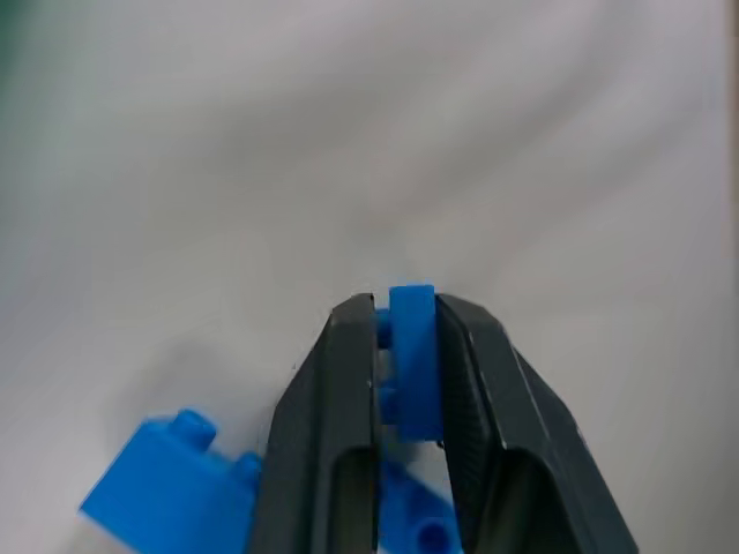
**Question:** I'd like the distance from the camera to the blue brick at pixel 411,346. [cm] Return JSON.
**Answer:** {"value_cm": 8.9}

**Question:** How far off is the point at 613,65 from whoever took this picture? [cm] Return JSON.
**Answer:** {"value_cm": 12.9}

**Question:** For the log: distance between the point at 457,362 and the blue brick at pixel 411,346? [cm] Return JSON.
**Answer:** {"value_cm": 1.6}

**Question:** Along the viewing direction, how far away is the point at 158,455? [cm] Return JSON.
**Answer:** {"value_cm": 8.7}

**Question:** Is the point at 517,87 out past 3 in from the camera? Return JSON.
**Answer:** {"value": true}

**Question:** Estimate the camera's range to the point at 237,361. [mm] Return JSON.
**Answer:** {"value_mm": 106}

